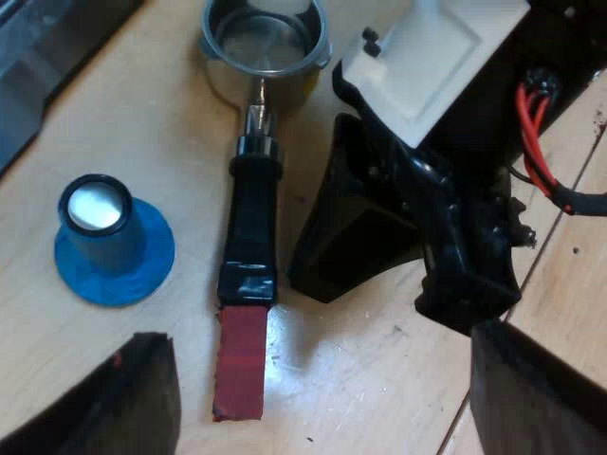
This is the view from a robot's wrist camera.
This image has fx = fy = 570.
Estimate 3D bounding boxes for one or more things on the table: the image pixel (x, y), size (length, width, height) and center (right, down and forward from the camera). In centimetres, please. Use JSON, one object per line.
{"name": "blue coffee tamper", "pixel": [114, 248], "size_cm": [4.8, 4.0, 7.0], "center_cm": [-7.7, 0.7, 23.6]}

